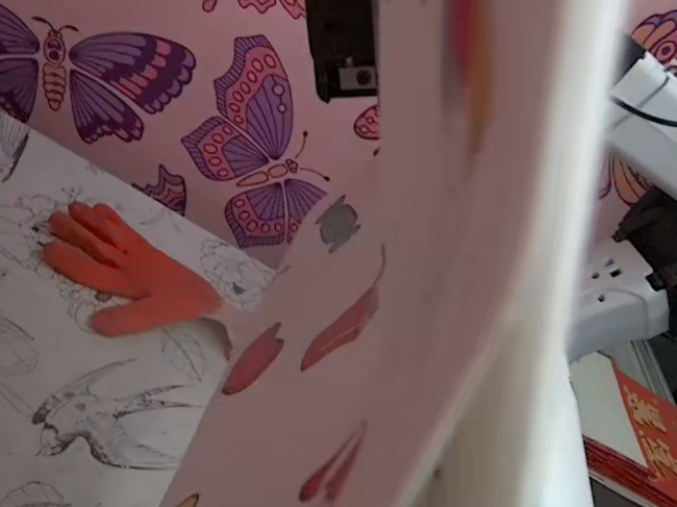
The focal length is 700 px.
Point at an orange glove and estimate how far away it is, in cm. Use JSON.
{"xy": [97, 253], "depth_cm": 66.3}
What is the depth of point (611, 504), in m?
0.761
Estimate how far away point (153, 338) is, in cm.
63.3
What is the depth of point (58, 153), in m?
0.768
